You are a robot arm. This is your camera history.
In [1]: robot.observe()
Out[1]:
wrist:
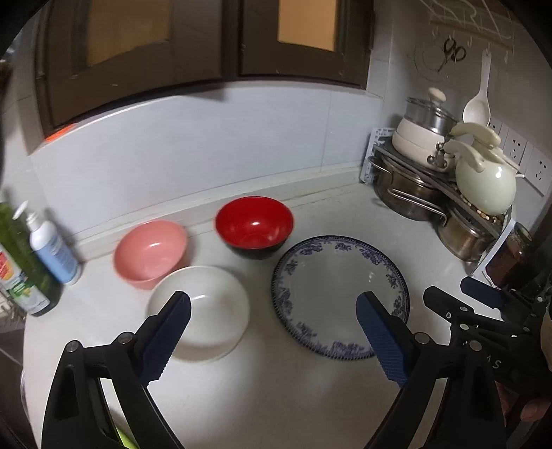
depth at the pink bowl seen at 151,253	0.32 meters.
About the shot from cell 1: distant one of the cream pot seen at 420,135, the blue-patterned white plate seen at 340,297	The cream pot.
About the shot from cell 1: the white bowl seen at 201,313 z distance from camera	0.27 meters.
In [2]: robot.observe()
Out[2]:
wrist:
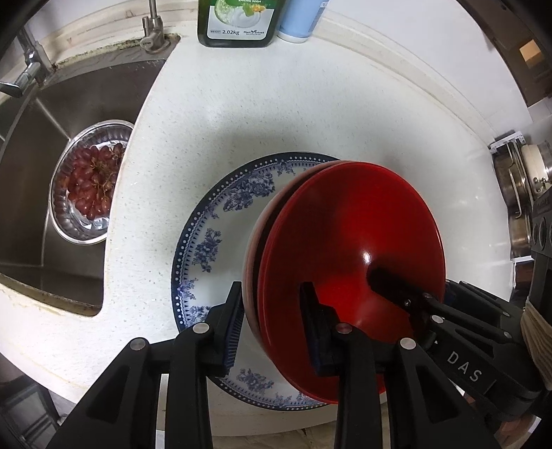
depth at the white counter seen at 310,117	0.22 meters.
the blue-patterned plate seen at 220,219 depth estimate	0.15 meters.
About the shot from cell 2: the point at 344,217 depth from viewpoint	0.13 meters.
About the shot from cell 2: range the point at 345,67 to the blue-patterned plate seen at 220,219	0.31 meters.
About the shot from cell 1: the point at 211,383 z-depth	0.19 meters.
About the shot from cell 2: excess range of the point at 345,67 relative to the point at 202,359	0.20 meters.
